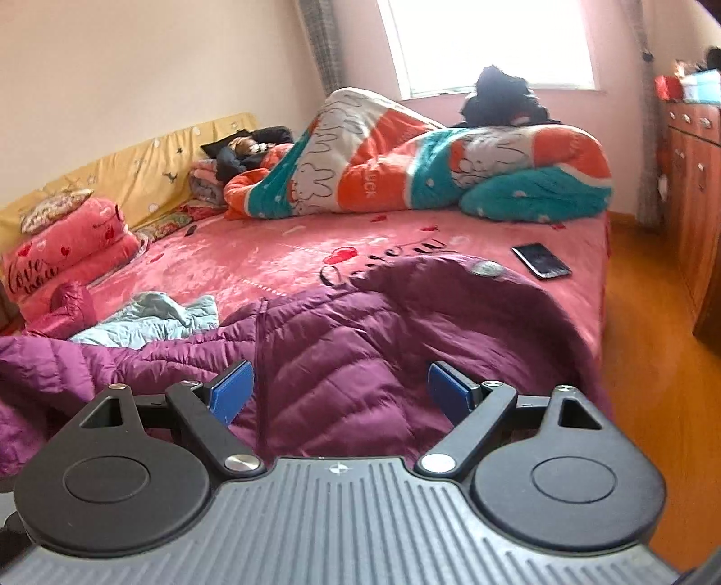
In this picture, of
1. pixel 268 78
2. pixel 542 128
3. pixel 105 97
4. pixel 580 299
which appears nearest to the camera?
pixel 580 299

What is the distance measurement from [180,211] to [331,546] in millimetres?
1700

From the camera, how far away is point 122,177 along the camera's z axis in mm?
1264

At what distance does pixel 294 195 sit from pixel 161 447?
37.30 inches

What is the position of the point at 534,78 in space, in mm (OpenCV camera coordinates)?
(1002, -1255, 1406)

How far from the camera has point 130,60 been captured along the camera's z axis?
44.17 inches

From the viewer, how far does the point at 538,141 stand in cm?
55.6

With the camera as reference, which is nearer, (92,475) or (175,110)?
(92,475)

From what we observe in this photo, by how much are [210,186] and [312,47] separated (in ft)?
4.648

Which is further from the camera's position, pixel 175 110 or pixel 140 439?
pixel 175 110

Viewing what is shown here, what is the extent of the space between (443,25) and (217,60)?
1372mm

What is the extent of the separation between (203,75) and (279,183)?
1.246 metres

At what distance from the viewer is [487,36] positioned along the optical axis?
140.4 cm

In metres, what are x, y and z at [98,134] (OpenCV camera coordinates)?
(-1.275, -0.813, 1.141)

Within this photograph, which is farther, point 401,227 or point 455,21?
point 455,21

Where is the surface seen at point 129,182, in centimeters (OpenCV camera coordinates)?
(-110.4, -56.7, 129.1)

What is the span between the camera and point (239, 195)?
1080 millimetres

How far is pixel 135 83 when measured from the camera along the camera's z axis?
120.0 centimetres

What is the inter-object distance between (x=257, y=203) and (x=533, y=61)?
67.03 inches

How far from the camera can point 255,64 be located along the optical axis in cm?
169.6

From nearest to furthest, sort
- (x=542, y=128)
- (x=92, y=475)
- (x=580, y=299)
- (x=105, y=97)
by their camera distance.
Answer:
1. (x=92, y=475)
2. (x=580, y=299)
3. (x=542, y=128)
4. (x=105, y=97)

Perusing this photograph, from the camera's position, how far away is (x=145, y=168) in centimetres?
134.7

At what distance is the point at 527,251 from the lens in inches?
18.94
